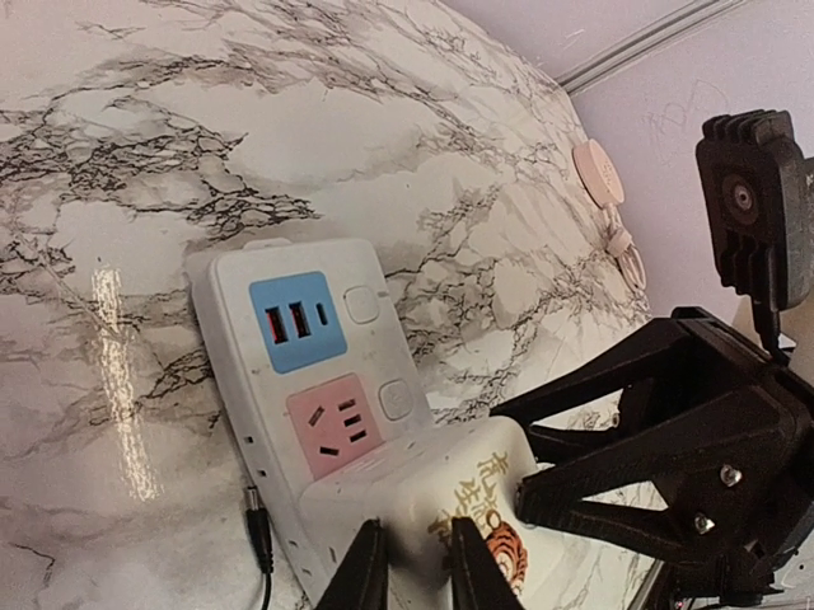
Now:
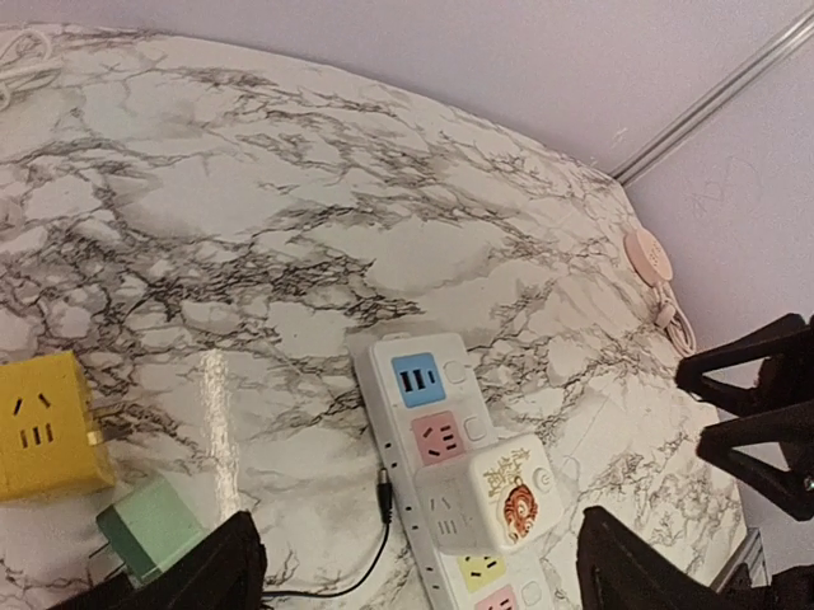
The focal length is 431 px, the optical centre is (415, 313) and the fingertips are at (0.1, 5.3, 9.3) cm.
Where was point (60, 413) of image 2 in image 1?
out of view
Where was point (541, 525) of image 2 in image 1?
[531, 585]
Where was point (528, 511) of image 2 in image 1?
[514, 568]
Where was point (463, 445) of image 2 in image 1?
[378, 431]
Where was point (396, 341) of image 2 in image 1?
[261, 252]
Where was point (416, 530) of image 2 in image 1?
[310, 576]
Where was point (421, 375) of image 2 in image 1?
[304, 312]
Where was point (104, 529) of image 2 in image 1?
out of view
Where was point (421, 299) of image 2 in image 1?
[316, 196]
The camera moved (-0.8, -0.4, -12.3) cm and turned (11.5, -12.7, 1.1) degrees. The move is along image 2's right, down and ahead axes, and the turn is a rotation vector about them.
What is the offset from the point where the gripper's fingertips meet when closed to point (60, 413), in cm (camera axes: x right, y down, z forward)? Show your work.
Same point in image 1: out of view, so can't triangulate
Depth by eye ≈ 13.6 cm
Right of the camera ≈ -15.0 cm
Down from the camera ≈ 4.2 cm
From the fingertips = (right, down, depth) - fingertips = (-15.0, 4.2, 13.6) - (0.1, 5.3, 9.3) = (-15.1, -1.1, 4.3) cm
If I closed now, would that point be between the fingertips? no
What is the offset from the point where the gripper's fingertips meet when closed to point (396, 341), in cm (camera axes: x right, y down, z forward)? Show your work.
Same point in image 1: (261, 252)
Lens distortion: too large to triangulate
Depth by eye ≈ 28.2 cm
Right of the camera = (x - centre x) * depth / focal length = (396 - 415) * 28.2 / 431 = -1.2 cm
Down from the camera = (y - centre y) * depth / focal length = (341 - 313) * 28.2 / 431 = 1.8 cm
From the fingertips = (right, down, depth) - fingertips = (-1.2, 1.8, 28.2) - (0.1, 5.3, 9.3) = (-1.3, -3.5, 18.9) cm
If I closed now, would that point be between the fingertips? no
